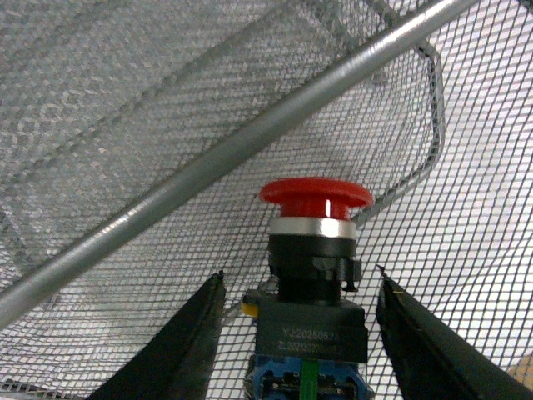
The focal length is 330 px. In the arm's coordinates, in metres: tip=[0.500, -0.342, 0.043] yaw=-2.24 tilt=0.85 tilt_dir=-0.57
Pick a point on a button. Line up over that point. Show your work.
Button: at (316, 196)
Where the gripper would land: (295, 275)
Error right in the image ≈ 0.006 m
Error up in the image ≈ 0.019 m
Image right, in the arm's axes = (cos(yaw), sin(yaw)) = (cos(-2.24), sin(-2.24)) = (-0.620, -0.784)
Image up, in the arm's axes = (-sin(yaw), cos(yaw)) = (0.784, -0.620)
Move = error right · image right + error up · image up = 0.006 · (-0.620, -0.784) + 0.019 · (0.784, -0.620) = (0.011, -0.016) m
Target = tip + move = (0.500, -0.342) + (0.011, -0.016) = (0.511, -0.358) m
Distance to move = √(0.011² + (-0.016)²) = 0.019 m
Lined up already (within 0.02 m)? 0.019 < 0.02, so yes
